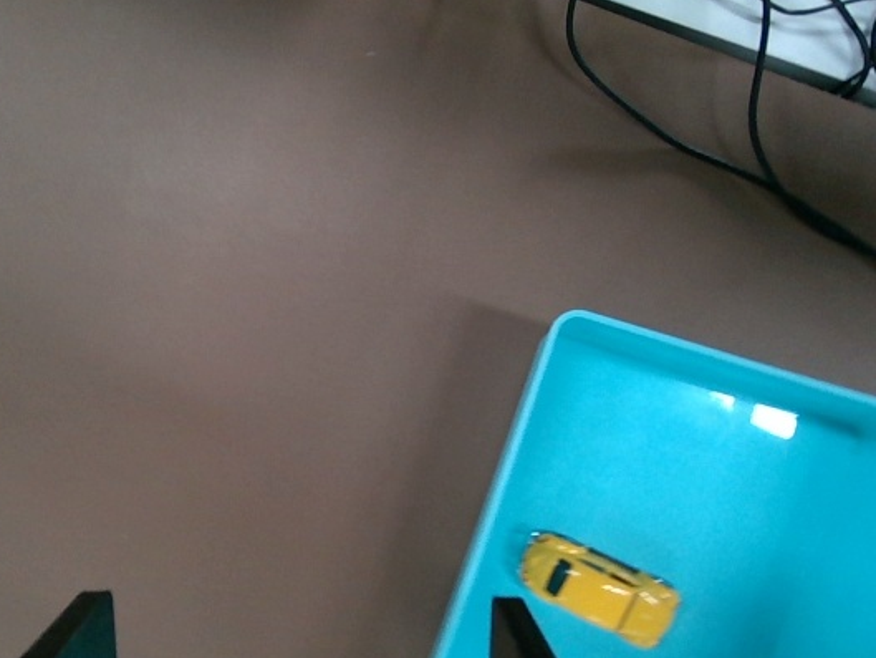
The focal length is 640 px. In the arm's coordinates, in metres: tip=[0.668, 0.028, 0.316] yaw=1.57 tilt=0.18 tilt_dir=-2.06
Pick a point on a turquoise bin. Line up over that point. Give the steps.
Turquoise bin: pixel (716, 469)
Spot straight below the gripper: (399, 443)
Error right in the picture ≈ 0.220 m
Error up in the picture ≈ -0.018 m
Picture right, in the arm's axes = (cos(yaw), sin(yaw)) = (cos(1.57), sin(1.57)) = (0.001, 1.000)
Picture up, in the arm's axes = (-sin(yaw), cos(yaw)) = (-1.000, 0.001)
Move = error right × picture right + error up × picture up = 0.220 × (0.001, 1.000) + (-0.018) × (-1.000, 0.001) = (0.018, 0.220) m
Goal = tip + move = (0.668, 0.028) + (0.018, 0.220) = (0.686, 0.248) m
Length of the move = √(0.018² + 0.220²) = 0.221 m
Lined up before moving (within 0.02 m)? 0.221 ≥ 0.02, so no
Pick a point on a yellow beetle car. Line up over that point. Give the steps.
Yellow beetle car: pixel (616, 597)
Spot straight below the gripper: (399, 443)
Error right in the picture ≈ 0.147 m
Error up in the picture ≈ -0.100 m
Picture right, in the arm's axes = (cos(yaw), sin(yaw)) = (cos(1.57), sin(1.57)) = (0.001, 1.000)
Picture up, in the arm's axes = (-sin(yaw), cos(yaw)) = (-1.000, 0.001)
Move = error right × picture right + error up × picture up = 0.147 × (0.001, 1.000) + (-0.100) × (-1.000, 0.001) = (0.100, 0.147) m
Goal = tip + move = (0.668, 0.028) + (0.100, 0.147) = (0.768, 0.175) m
Length of the move = √(0.100² + 0.147²) = 0.178 m
Lined up before moving (within 0.02 m)? 0.178 ≥ 0.02, so no
